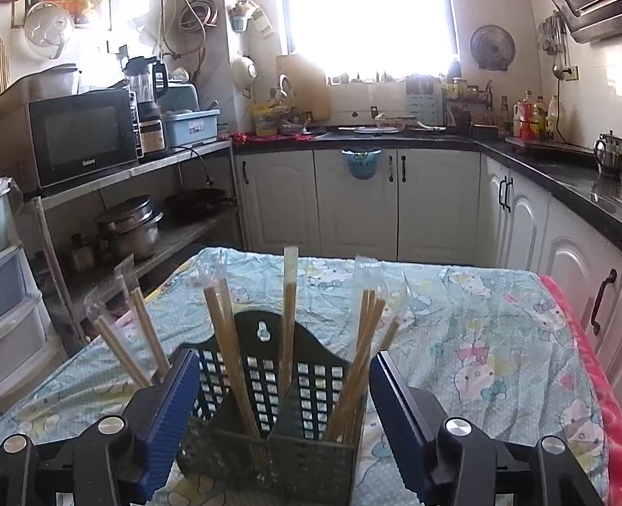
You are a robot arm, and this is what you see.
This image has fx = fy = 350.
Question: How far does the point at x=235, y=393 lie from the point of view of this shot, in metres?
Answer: About 0.26 m.

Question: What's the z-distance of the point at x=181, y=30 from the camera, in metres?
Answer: About 1.63 m.

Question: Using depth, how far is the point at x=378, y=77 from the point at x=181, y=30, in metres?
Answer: About 1.23 m.

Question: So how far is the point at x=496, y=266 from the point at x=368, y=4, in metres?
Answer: About 1.79 m.

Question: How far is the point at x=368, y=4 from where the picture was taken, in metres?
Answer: About 1.83 m.

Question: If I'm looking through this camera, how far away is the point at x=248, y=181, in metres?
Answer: About 1.81 m.

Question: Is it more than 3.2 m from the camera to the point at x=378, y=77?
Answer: No.

